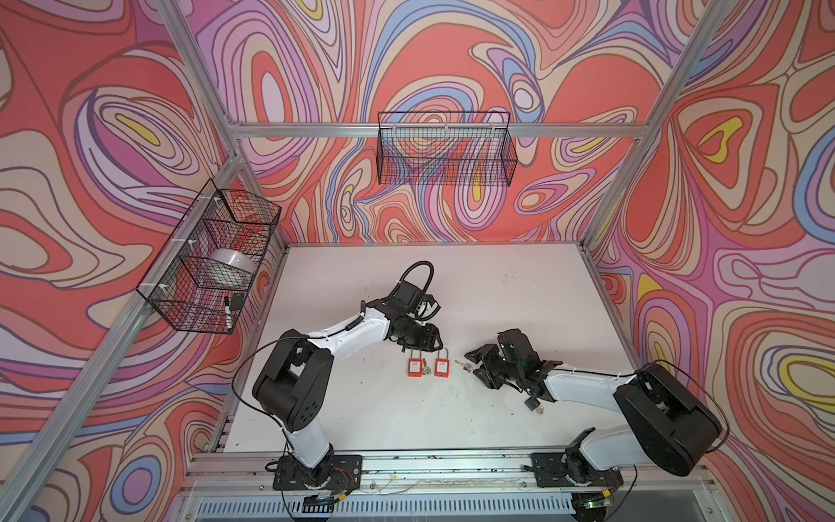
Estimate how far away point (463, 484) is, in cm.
73.6
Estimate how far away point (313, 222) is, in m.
1.197
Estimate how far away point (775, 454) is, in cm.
60.6
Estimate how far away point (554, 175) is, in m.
1.068
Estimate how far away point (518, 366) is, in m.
0.707
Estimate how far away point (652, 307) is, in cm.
92.8
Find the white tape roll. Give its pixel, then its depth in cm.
(233, 269), 71.8 cm
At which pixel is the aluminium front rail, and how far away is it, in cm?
(233, 473), 75.3 cm
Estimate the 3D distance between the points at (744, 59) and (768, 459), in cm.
81.4
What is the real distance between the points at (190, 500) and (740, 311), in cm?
125.8
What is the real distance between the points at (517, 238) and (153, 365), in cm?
117.8
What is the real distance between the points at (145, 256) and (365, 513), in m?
0.716
